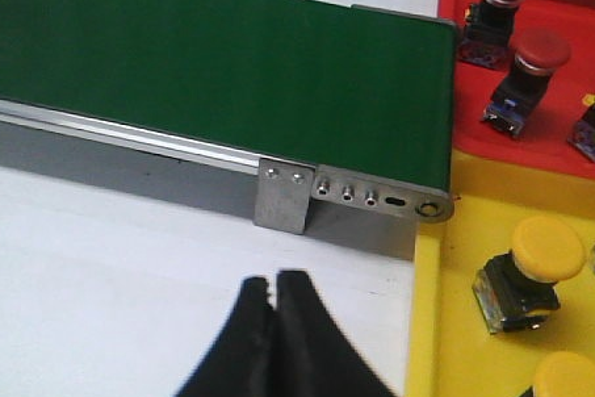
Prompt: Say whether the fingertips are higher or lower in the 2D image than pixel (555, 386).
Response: Higher

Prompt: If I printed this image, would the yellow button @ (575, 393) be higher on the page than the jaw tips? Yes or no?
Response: No

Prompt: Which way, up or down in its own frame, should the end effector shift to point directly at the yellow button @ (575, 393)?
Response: Down

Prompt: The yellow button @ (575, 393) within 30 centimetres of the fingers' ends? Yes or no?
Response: Yes

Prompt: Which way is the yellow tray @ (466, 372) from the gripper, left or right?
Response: Right

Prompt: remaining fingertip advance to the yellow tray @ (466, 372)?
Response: 8 inches

